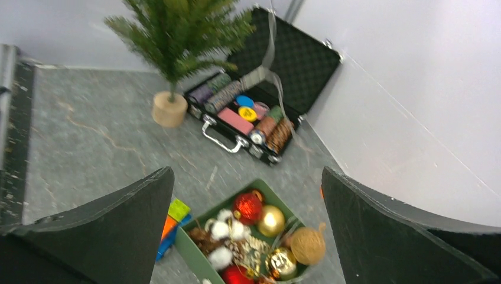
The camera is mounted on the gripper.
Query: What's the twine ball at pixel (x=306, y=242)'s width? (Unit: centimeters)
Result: 5.7
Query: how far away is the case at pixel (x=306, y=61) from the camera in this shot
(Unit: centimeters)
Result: 72.5
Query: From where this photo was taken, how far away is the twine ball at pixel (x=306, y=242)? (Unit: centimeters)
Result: 42.0
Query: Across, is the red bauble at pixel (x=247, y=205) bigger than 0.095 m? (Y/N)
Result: N
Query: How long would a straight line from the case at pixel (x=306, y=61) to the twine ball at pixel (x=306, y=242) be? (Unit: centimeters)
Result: 50.3
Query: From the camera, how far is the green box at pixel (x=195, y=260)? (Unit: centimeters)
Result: 39.0
